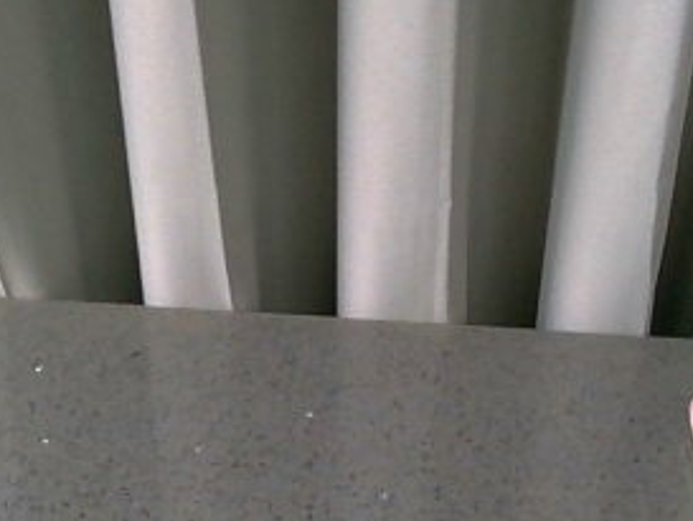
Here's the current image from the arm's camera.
(1) What is the Euclidean distance between pixel x=394, y=410 and pixel x=224, y=405?
A) 6.0 cm
B) 3.7 cm
C) 9.6 cm
D) 15.3 cm
Solution: C) 9.6 cm
(2) What is the Euclidean distance between pixel x=442, y=158 and pixel x=41, y=204?
A) 43.1 cm
B) 26.2 cm
Solution: B) 26.2 cm
(3) What is the Euclidean distance between pixel x=300, y=425 and pixel x=541, y=265?
A) 37.0 cm
B) 21.6 cm
C) 63.2 cm
D) 108.0 cm
Solution: B) 21.6 cm
(4) Need depth of pixel x=394, y=410 from the camera.
A) 56.5 cm
B) 123.2 cm
Solution: A) 56.5 cm
(5) How far is pixel x=224, y=405 from me, looking through this camera?
A) 115.9 cm
B) 27.7 cm
C) 56.6 cm
Solution: C) 56.6 cm
(6) depth from camera for pixel x=541, y=265
A) 277.3 cm
B) 173.0 cm
C) 67.3 cm
D) 107.9 cm
Solution: C) 67.3 cm
(7) 120 cm: is pixel x=432, y=41 farther than that from the camera?
A) No
B) Yes
Solution: A) No
(8) So how far away from us is pixel x=442, y=158 in this picture?
A) 59.8 cm
B) 184.0 cm
C) 86.9 cm
D) 126.5 cm
Solution: A) 59.8 cm
